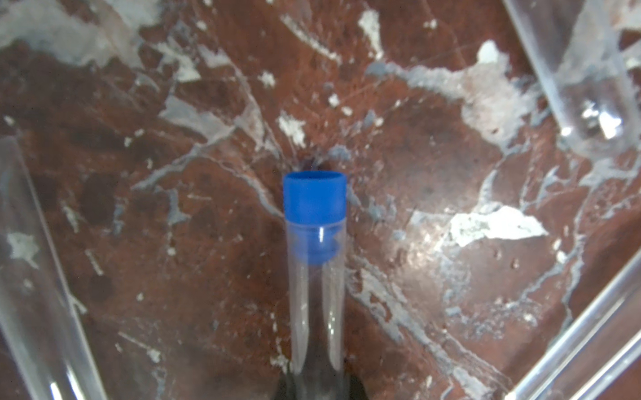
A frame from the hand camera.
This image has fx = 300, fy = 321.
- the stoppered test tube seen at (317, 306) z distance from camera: 8.7 centimetres
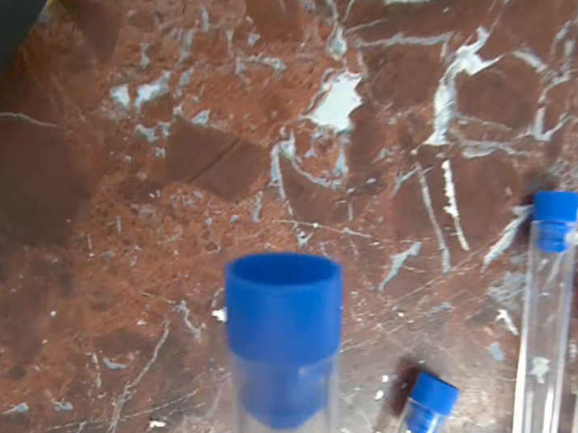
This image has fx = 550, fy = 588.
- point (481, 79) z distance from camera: 20.5 centimetres
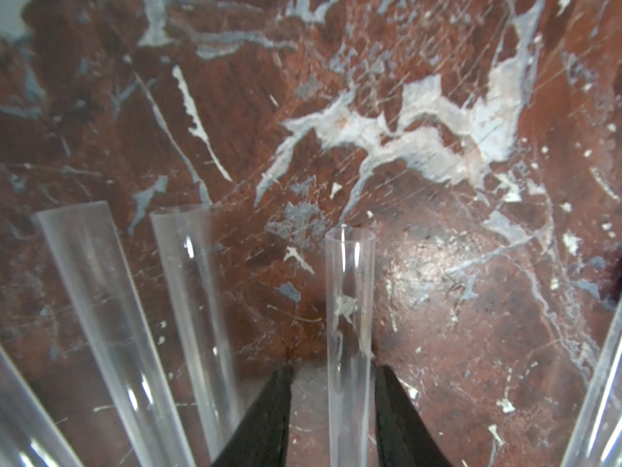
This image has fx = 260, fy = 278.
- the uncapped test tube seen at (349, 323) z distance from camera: 9.5 centimetres
